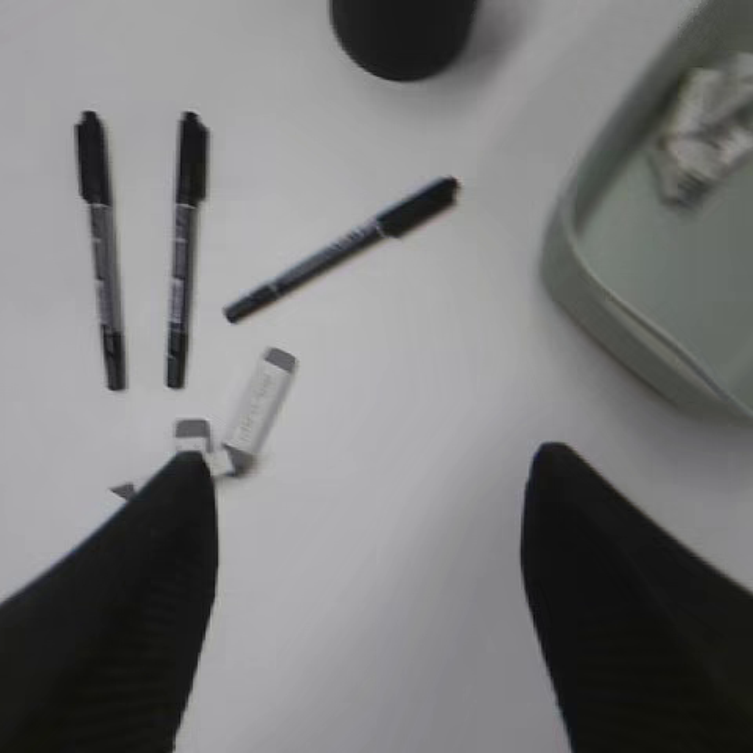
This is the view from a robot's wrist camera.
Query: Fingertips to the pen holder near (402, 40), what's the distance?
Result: 12.3 in
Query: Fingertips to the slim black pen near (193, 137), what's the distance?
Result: 12.4 in
